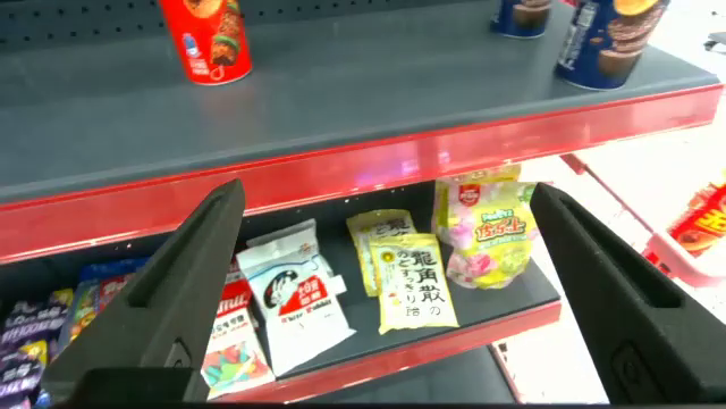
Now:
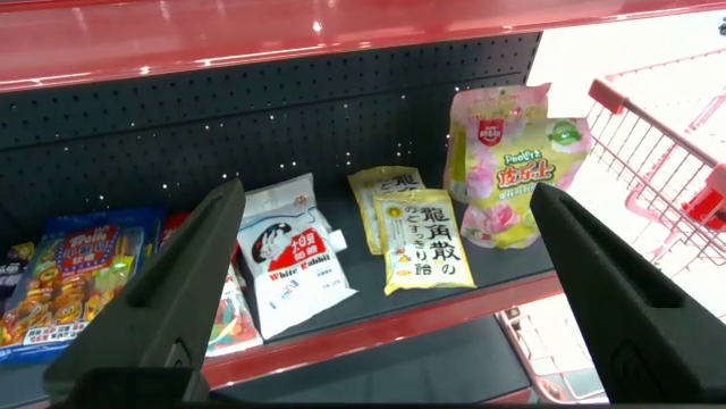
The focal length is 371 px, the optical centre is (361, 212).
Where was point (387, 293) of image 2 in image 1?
[381, 333]
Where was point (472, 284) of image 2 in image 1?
[456, 324]
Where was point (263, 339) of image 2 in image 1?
[275, 375]
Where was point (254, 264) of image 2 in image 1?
[266, 309]
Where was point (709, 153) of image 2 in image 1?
[647, 222]
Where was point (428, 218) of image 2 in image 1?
[417, 262]
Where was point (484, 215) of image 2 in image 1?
[466, 262]
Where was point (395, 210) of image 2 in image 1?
[388, 255]
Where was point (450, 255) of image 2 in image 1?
[437, 297]
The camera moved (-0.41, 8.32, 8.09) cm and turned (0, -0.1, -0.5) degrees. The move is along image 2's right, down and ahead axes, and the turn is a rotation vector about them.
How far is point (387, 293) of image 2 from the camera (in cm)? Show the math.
Match in image 1: (381, 333)
Lens distortion: small
Without the rotation = (381, 333) rotated by (0, 0.1, 0.5) degrees = (381, 333)
Parallax in y = 333 - 293 = 40 px
Pixels from centre = 333 - 212 = 121 px
Depth = (focal length * move down - pixels from centre * move ahead) / parallax = (371 * 8.32 - 121 * 8.09) / 40 = (3086.72 - 978.89) / 40 = 2107.83 / 40 = 52.7 cm
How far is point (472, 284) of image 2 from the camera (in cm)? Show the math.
Match in image 1: (456, 324)
Lens distortion: small
Without the rotation = (456, 324) rotated by (0, 0.1, 0.5) degrees = (456, 325)
Parallax in y = 325 - 284 = 41 px
Pixels from centre = 325 - 212 = 113 px
Depth = (focal length * move down - pixels from centre * move ahead) / parallax = (371 * 8.32 - 113 * 8.09) / 41 = (3086.72 - 914.17) / 41 = 2172.55 / 41 = 53.0 cm
